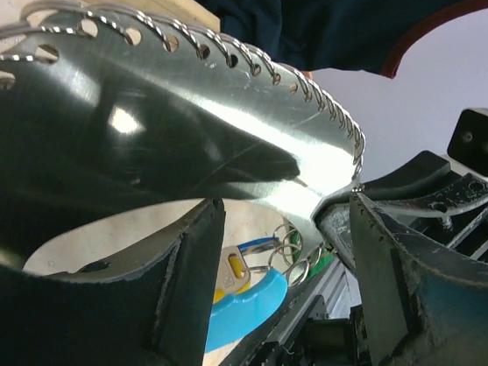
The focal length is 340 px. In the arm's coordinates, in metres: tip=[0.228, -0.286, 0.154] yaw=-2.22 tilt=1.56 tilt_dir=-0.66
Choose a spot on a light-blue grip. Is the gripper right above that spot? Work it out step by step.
Light-blue grip: at (238, 313)
Where the gripper would land: (287, 200)
Error right in the picture ≈ 0.017 m (measured parallel to the ground, though from here the point appears left of the landing spot)
Error up in the picture ≈ -0.040 m
Picture right, in the arm's axes = (cos(yaw), sin(yaw)) = (cos(-2.22), sin(-2.22)) = (-0.605, -0.797)
Picture up, in the arm's axes = (-sin(yaw), cos(yaw)) = (0.797, -0.605)
Move = error right × picture right + error up × picture up = 0.017 × (-0.605, -0.797) + (-0.040) × (0.797, -0.605) = (-0.042, 0.011) m
Target = tip + move = (0.228, -0.286) + (-0.042, 0.011) = (0.186, -0.275) m
Length of the move = √((-0.042)² + 0.011²) = 0.043 m
Lined up (within 0.02 m)? 0.043 ≥ 0.02, so no
